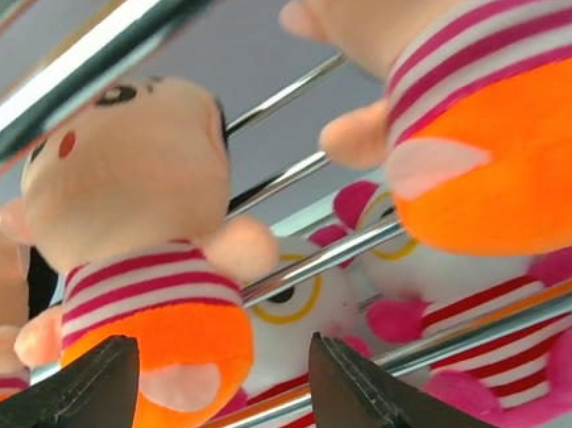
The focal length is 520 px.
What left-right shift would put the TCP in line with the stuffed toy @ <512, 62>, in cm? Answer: 8.1 right
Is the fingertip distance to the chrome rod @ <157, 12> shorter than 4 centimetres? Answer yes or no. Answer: no
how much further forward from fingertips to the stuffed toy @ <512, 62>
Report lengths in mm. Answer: 52
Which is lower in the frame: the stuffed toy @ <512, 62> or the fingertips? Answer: the fingertips
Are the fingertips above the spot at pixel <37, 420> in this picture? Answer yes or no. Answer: yes
